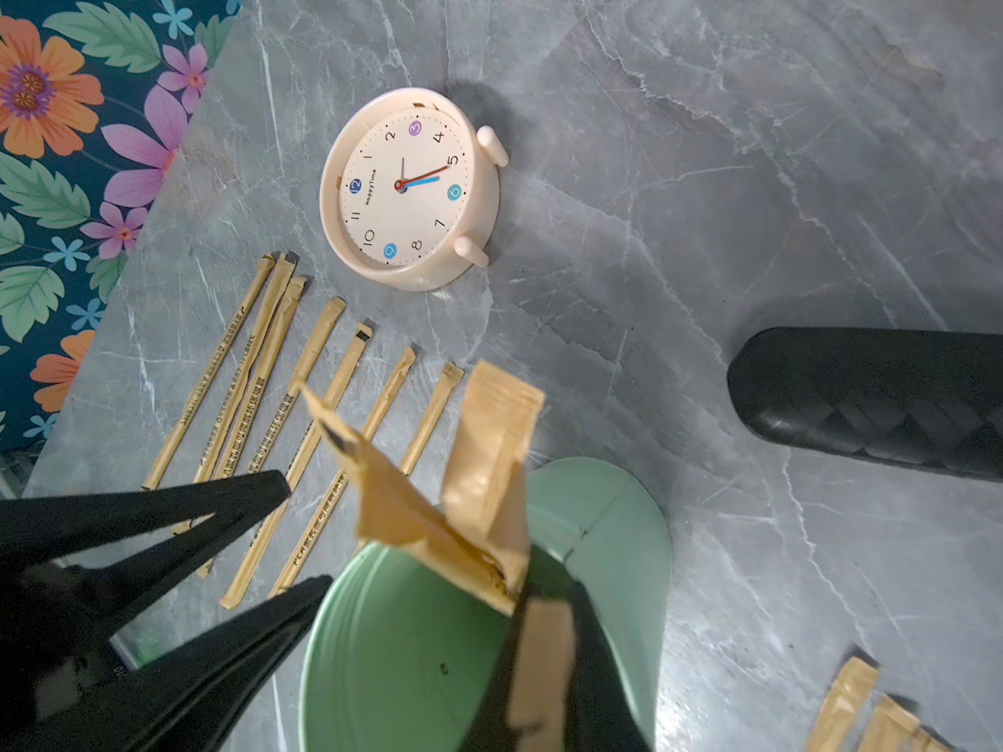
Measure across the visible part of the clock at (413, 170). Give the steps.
True span ≈ 12.3 cm
Edge pixels: (391, 285), (430, 91)
Apparent span = √((430 - 391)² + (285 - 91)²) = 198 px
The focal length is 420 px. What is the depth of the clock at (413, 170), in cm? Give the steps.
Depth = focal length × true span / apparent span = 420 × 12.3 / 198 = 26.1 cm
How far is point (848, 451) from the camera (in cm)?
19.3
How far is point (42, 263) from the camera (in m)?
0.429
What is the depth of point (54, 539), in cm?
11.1
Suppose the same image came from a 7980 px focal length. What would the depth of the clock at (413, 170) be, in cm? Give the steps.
Depth = focal length × true span / apparent span = 7980 × 12.3 / 198 = 495.7 cm
